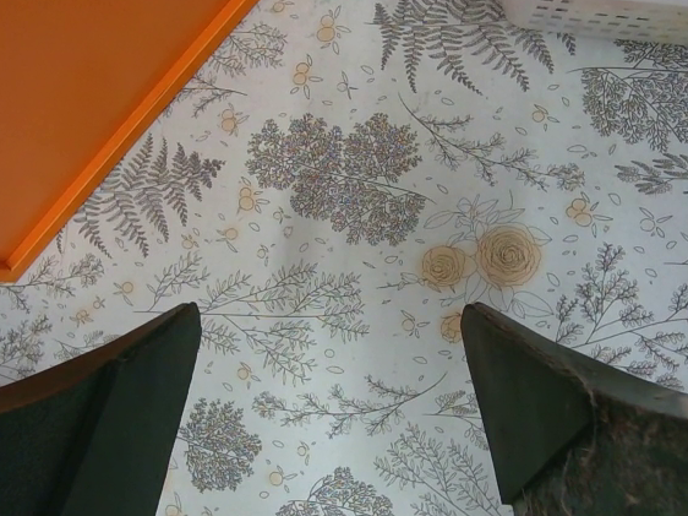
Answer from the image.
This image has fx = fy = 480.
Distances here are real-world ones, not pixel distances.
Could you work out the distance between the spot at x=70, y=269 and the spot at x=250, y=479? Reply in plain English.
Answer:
Around 20.3 centimetres, point to point.
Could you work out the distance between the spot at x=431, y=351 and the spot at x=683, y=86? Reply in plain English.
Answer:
Around 22.7 centimetres, point to point.
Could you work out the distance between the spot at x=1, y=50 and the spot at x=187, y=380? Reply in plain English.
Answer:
Around 21.7 centimetres, point to point.
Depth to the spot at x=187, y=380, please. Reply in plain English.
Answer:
13.2 centimetres.
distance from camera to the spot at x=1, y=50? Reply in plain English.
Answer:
It's about 23.6 centimetres away.
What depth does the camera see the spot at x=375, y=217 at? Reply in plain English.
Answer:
That's 32.1 centimetres.
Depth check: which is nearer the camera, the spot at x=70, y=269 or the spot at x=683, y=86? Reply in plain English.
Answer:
The spot at x=683, y=86 is the nearer one.
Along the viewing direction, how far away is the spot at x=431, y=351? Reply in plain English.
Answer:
About 30.8 centimetres from the camera.
